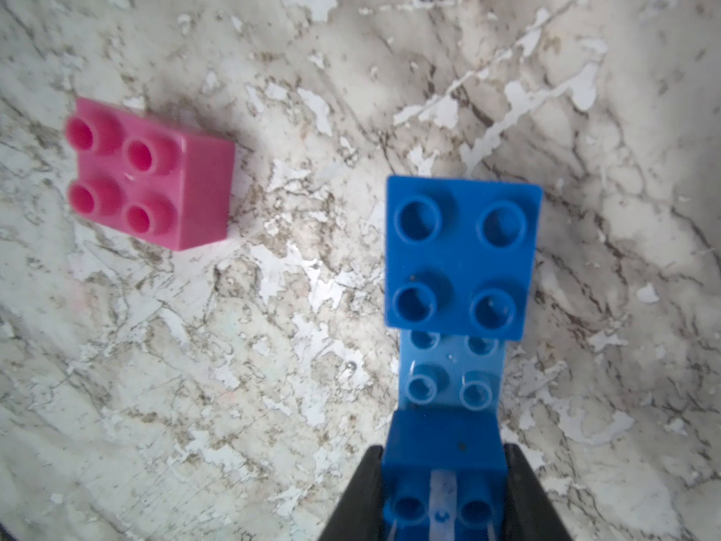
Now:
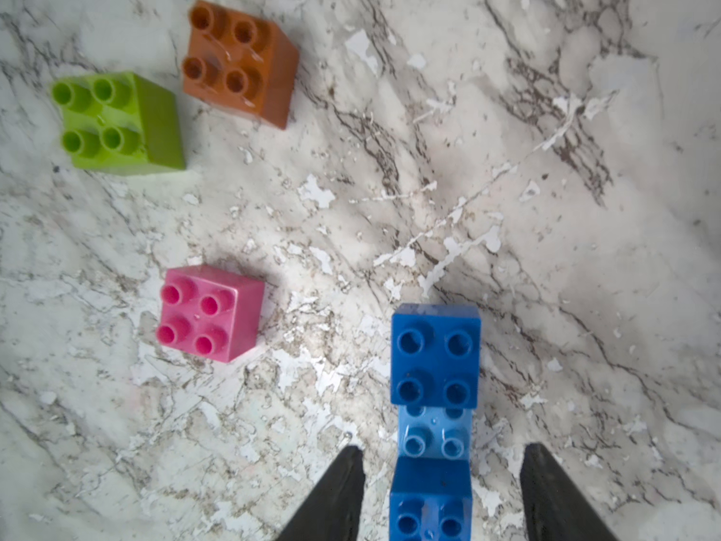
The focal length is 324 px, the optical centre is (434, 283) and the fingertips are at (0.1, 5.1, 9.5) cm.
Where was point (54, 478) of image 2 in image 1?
[1, 386]
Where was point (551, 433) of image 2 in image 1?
[625, 386]
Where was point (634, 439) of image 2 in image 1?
out of view
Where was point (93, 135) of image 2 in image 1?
out of view
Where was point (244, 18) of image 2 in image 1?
out of view
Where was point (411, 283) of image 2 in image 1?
[448, 156]
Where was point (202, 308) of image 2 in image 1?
[130, 160]
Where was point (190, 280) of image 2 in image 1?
[113, 117]
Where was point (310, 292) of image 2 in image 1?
[300, 162]
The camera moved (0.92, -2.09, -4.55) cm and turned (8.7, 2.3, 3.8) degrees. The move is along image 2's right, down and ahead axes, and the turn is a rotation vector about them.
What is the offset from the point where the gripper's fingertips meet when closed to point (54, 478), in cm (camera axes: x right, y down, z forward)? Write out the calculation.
Same point in image 1: (1, 386)
Lens distortion: small
Corrected for the turn = (1, 386) rotated by (-8.7, -2.3, -3.8) degrees = (-61, 486)
Shift in x = -61 - 54 = -115 px
Pixels from centre = -61 - 434 = -495 px
Depth = (focal length × move right - pixels from centre × move ahead) / shift = (324 × 0.92 - (-495) × (-4.55)) / (-115) = (298.08 - 2252.25) / (-115) = -1954.17 / (-115) = 17.0 cm
Right of the camera ≈ -20.0 cm
Down from the camera ≈ 9.6 cm
From the fingertips = (right, down, depth) - fingertips = (-20.0, 9.6, 17.0) - (0.1, 5.1, 9.5) = (-20.1, 4.5, 7.5) cm
Between the fingers? no
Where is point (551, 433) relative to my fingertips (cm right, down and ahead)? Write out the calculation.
Same point in image 1: (625, 386)
Lens distortion: small
Corrected for the turn = (625, 386) rotated by (-8.7, -2.3, -3.8) degrees = (627, 427)
Shift in x = 627 - 551 = 76 px
Pixels from centre = 627 - 434 = 193 px
Depth = (focal length × move right - pixels from centre × move ahead) / shift = (324 × 0.92 - 193 × (-4.55)) / 76 = (298.08 - (-878.15)) / 76 = 1176.23 / 76 = 15.5 cm
Right of the camera ≈ 5.6 cm
Down from the camera ≈ 6.7 cm
From the fingertips = (right, down, depth) - fingertips = (5.6, 6.7, 15.5) - (0.1, 5.1, 9.5) = (5.5, 1.6, 6.0) cm
Between the fingers? no
